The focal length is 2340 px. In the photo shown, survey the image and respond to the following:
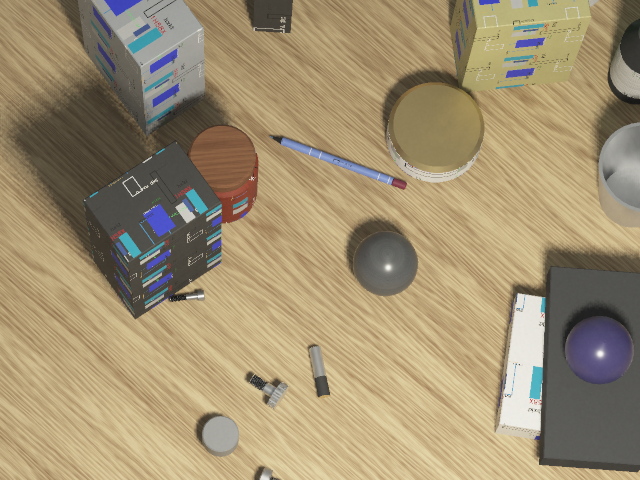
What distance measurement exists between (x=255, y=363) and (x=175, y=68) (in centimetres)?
26.4

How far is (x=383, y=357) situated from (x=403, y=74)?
0.867 ft

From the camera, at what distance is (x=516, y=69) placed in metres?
2.067

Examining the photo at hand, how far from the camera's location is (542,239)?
81.36 inches

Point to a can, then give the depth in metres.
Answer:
(435, 132), 2.056 metres

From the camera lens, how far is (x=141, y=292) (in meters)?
1.968

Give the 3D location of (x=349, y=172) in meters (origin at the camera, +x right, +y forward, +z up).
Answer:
(0.026, 2.078, 0.060)

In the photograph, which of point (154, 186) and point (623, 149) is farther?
point (623, 149)

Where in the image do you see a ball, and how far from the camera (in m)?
[599,350], 1.912 m

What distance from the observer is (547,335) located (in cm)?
197.7

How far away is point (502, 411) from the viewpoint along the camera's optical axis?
6.498ft

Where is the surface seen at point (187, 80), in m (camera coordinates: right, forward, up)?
(-0.115, 2.023, 0.138)

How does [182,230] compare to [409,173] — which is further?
[409,173]

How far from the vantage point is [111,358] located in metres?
2.018

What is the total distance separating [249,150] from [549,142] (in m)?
0.290

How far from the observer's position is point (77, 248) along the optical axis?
2.047m

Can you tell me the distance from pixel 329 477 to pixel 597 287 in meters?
0.279

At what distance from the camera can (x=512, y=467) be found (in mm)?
2003
